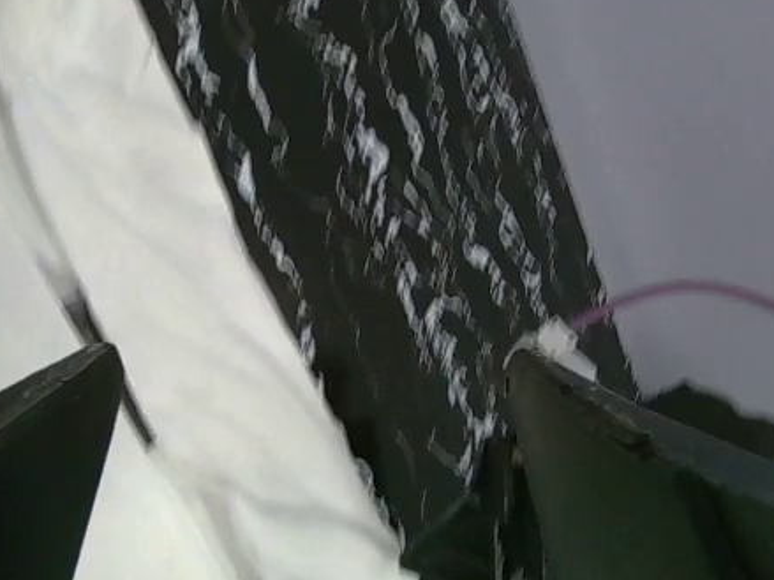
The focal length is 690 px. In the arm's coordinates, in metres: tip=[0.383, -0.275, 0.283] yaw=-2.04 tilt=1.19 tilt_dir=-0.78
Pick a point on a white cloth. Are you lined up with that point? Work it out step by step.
White cloth: at (238, 561)
Spot straight below the gripper: (2, 400)
Offset right in the picture ≈ 0.149 m
Offset up in the picture ≈ -0.094 m
Picture right, in the arm's axes = (cos(yaw), sin(yaw)) = (cos(-2.04), sin(-2.04)) = (-0.452, -0.892)
Picture up, in the arm's axes = (-sin(yaw), cos(yaw)) = (0.892, -0.452)
Move = offset right × picture right + offset up × picture up = 0.149 × (-0.452, -0.892) + (-0.094) × (0.892, -0.452) = (-0.151, -0.090) m
New position = tip + move = (0.383, -0.275) + (-0.151, -0.090) = (0.232, -0.365) m
Distance to move = √((-0.151)² + (-0.090)²) = 0.176 m
Lined up (within 0.02 m)? 0.176 ≥ 0.02, so no
